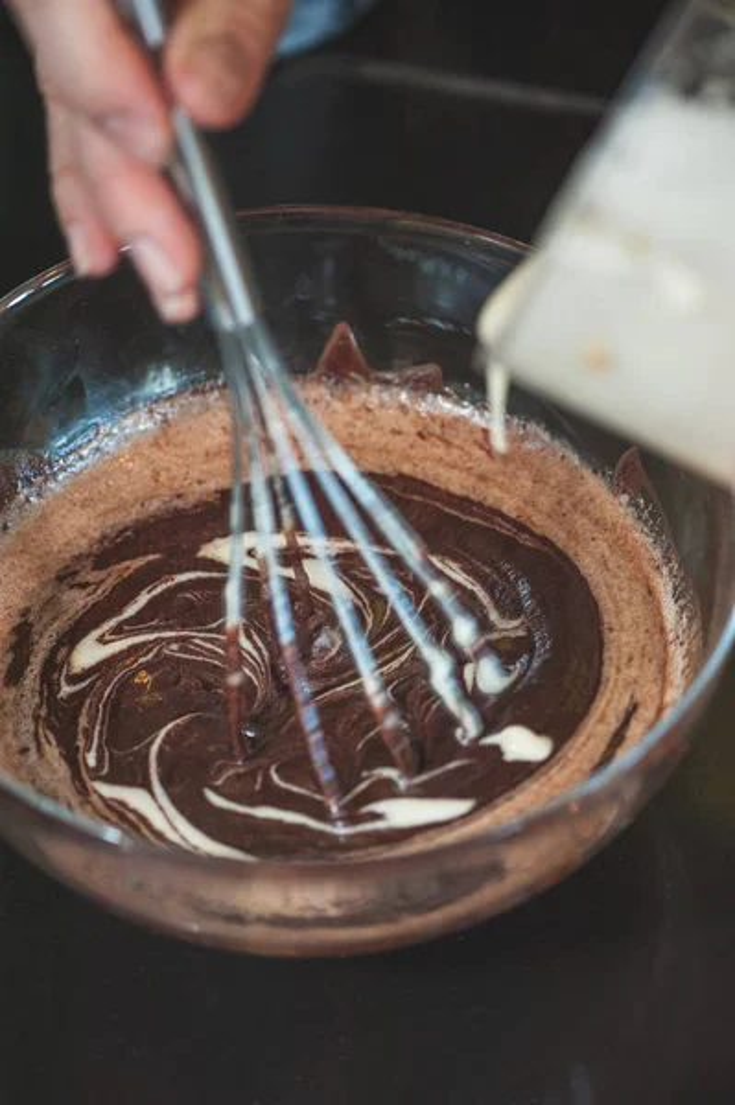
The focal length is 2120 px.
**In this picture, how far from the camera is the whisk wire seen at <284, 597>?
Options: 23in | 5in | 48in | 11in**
23in

